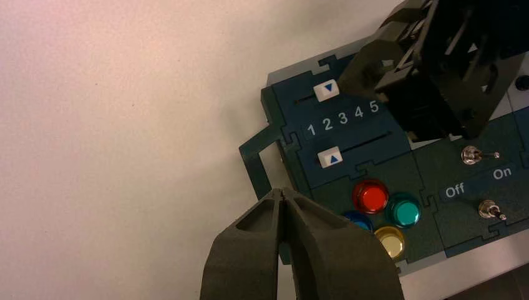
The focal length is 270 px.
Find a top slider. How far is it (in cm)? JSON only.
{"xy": [327, 90], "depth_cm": 22.5}
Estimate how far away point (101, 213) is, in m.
0.326
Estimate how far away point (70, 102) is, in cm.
31.8
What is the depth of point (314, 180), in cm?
24.3
